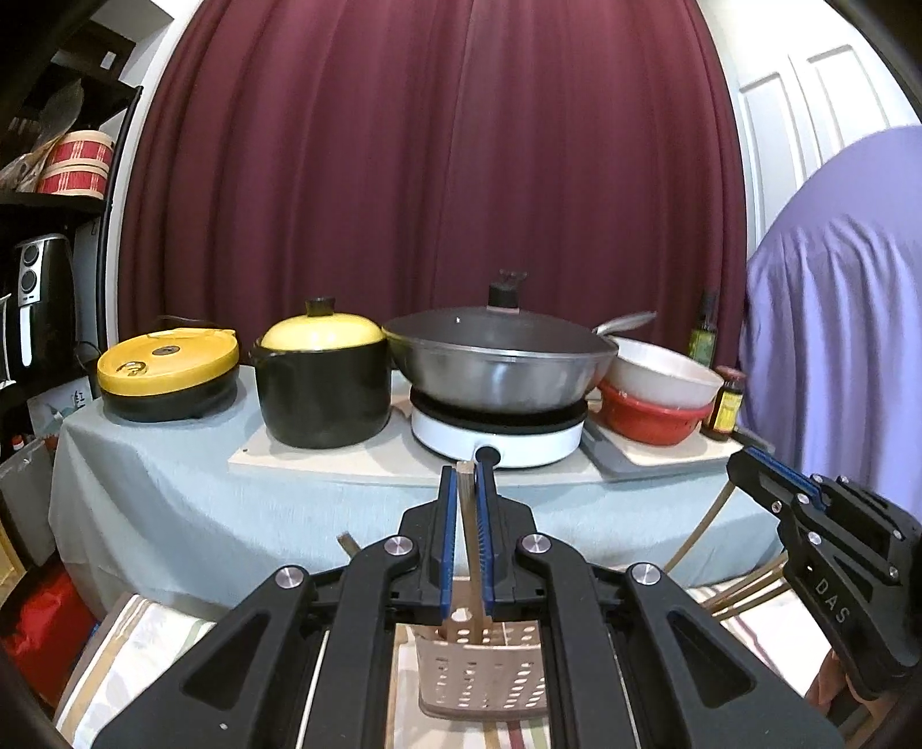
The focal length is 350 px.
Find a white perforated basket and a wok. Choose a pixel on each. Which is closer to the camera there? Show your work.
White perforated basket: pixel (494, 680), depth ~ 18.6 cm
Wok: pixel (497, 357), depth ~ 35.9 cm
Compare the depths: 18.6 < 35.9
Answer: white perforated basket
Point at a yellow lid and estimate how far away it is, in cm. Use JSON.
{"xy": [324, 329], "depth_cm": 44.4}
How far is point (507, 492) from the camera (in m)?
0.417
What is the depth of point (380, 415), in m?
0.521
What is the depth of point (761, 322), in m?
0.626
